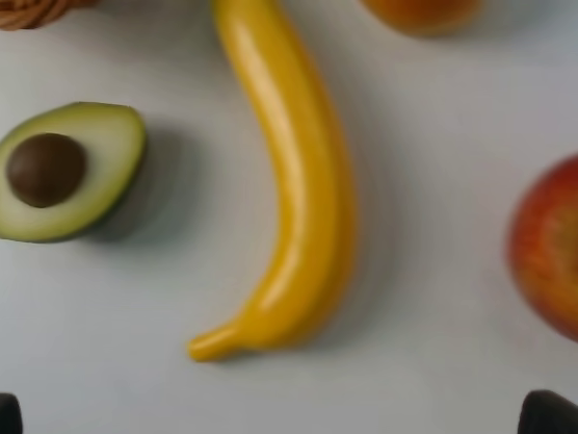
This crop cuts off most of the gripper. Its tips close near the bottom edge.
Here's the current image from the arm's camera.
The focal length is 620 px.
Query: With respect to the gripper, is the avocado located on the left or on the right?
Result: Left
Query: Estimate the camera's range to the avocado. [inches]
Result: 11.7 in
